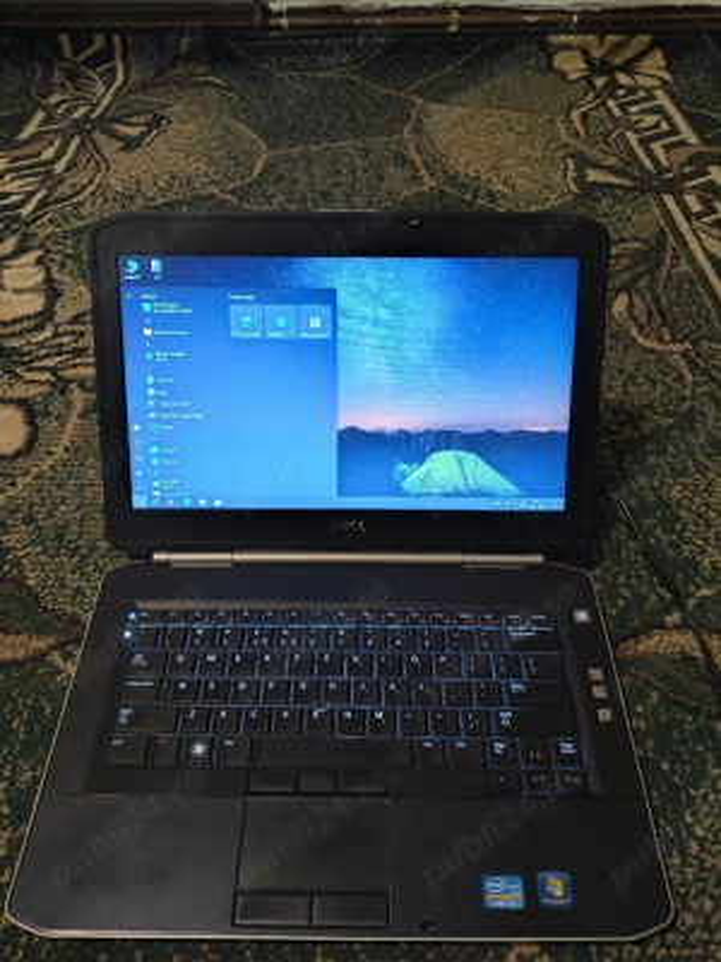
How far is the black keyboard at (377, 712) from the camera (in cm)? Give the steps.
Edges: (117, 700), (569, 700)
Physical size ≈ 28.4 cm
Size in pixels = 569 - 117 = 452 px
Focal length ≈ 720 px
Distance = focal length × physical size / size in pixels = 720 × 28.4 / 452 = 45.2 cm
